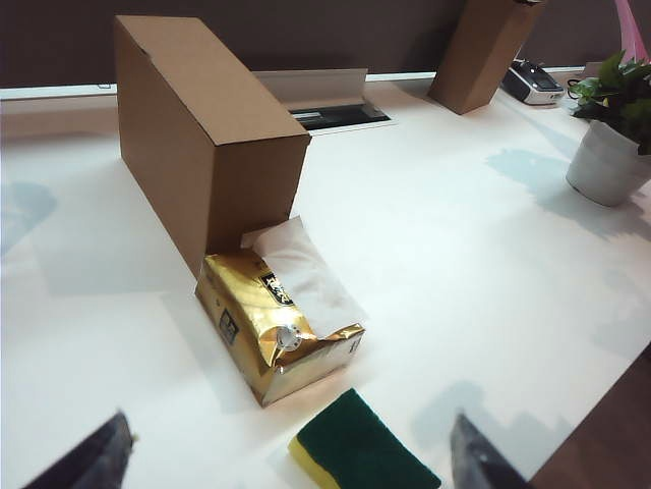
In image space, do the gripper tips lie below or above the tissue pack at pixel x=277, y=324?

Below

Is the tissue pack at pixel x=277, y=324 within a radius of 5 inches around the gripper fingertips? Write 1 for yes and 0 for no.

0

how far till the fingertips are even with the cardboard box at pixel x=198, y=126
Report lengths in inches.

Approx. 12.0 inches

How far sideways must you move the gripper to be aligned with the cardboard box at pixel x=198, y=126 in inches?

Left 4.0 inches

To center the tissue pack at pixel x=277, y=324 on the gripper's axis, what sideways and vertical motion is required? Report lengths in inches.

Left 1.6 inches, then down 6.5 inches

